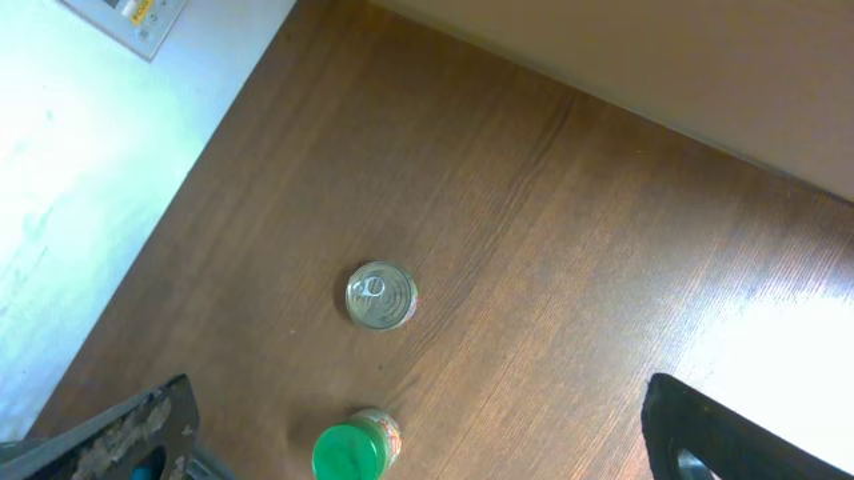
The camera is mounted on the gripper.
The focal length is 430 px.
How wide do my fingers need to spread to hold the can @ (x=380, y=294)?
0.079 m

Work out how far the jar @ (x=355, y=451) is from the camera's viewpoint.
0.399 m

Depth estimate for the can @ (x=380, y=294), please.
0.475 m

